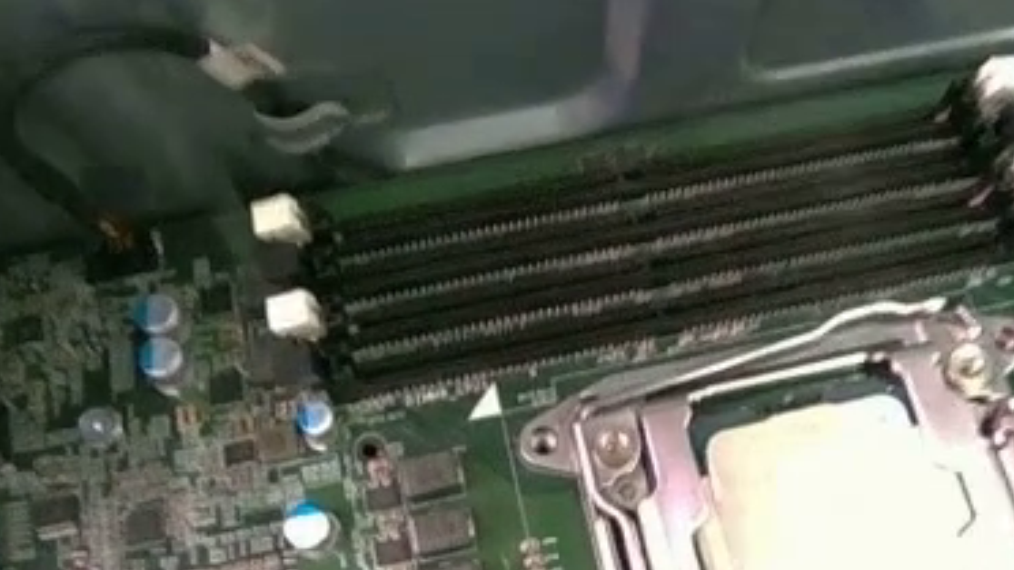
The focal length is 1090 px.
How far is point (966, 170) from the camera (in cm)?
22.2
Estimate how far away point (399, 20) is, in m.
0.189
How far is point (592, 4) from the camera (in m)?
0.196
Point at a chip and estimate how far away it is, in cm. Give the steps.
Position in the image: (440, 527)
Endpoints: (409, 537), (472, 519)
Span in pixels = sqrt((472 - 409)^2 + (537 - 519)^2) = 66 px
Real span: about 1.2 cm
Depth = focal length * real span / span in pixels = 1090 * 1.2 / 66 = 19.8 cm
